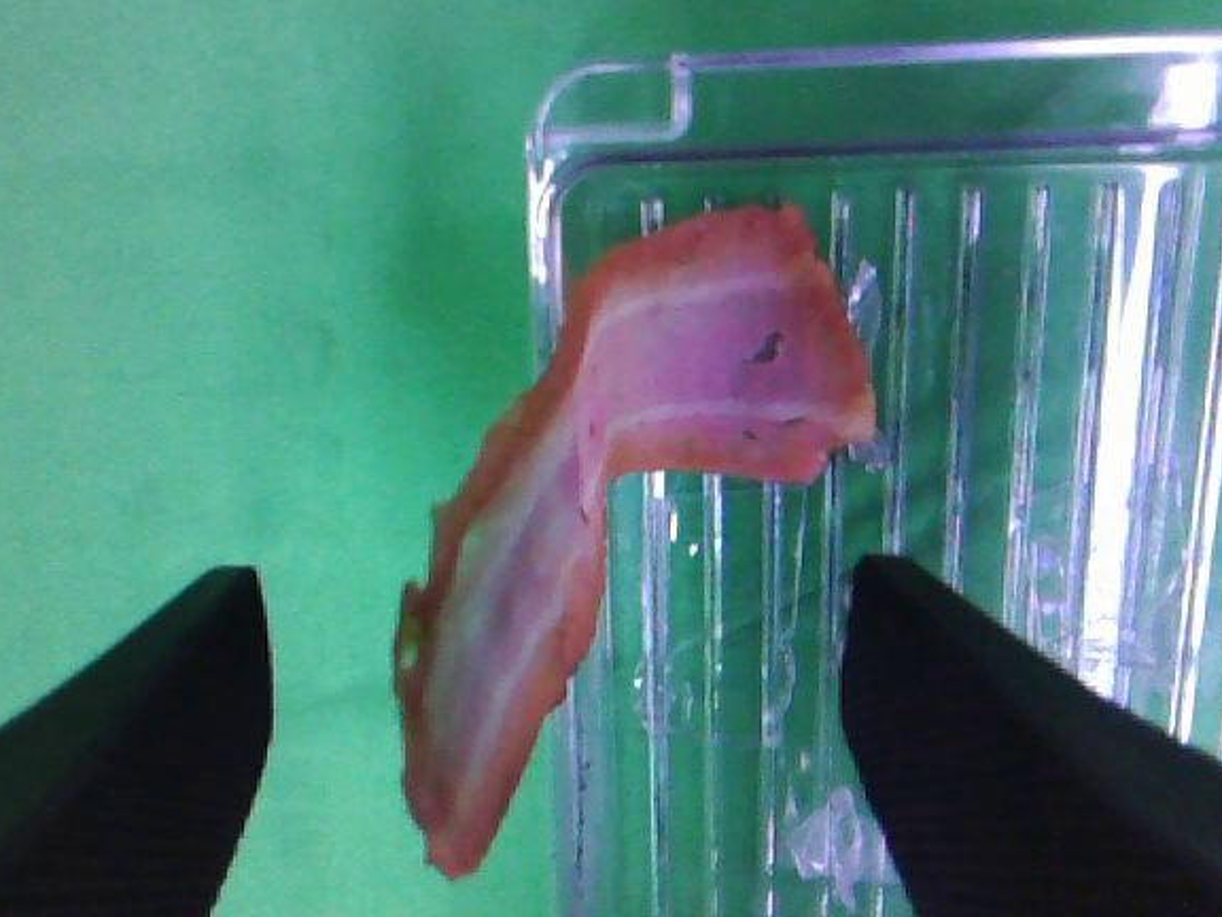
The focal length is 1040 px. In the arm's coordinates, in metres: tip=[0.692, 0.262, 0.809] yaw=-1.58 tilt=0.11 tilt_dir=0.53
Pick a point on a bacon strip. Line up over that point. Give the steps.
Bacon strip: pixel (609, 451)
Where the gripper would land: (554, 599)
Offset right in the image ~ 0.008 m
Offset up in the image ~ -0.002 m
Image right, in the arm's axes = (cos(yaw), sin(yaw)) = (cos(-1.58), sin(-1.58)) = (-0.009, -1.000)
Image up, in the arm's axes = (-sin(yaw), cos(yaw)) = (1.000, -0.009)
Move = offset right * image right + offset up * image up = 0.008 * (-0.009, -1.000) + (-0.002) * (1.000, -0.009) = (-0.002, -0.008) m
New position = tip + move = (0.692, 0.262) + (-0.002, -0.008) = (0.690, 0.254) m
Length of the move = sqrt((-0.002)**2 + (-0.008)**2) = 0.008 m
Already lined up (within 0.02 m)? 0.008 < 0.02, so yes
